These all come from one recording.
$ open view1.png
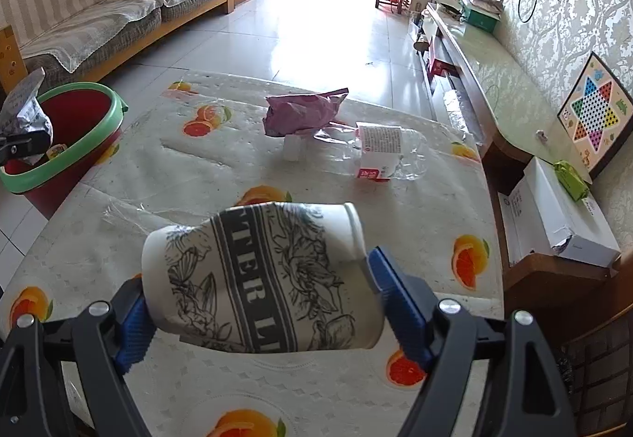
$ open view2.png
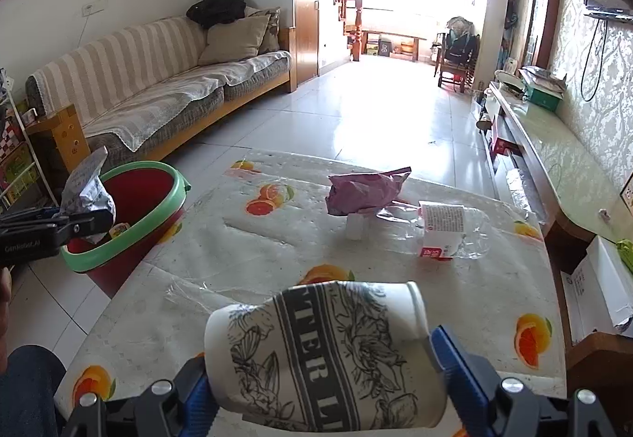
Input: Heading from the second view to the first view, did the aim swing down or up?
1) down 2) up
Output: 1
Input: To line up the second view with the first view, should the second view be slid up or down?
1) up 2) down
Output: 1
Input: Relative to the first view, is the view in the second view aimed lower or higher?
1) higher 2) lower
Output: 1
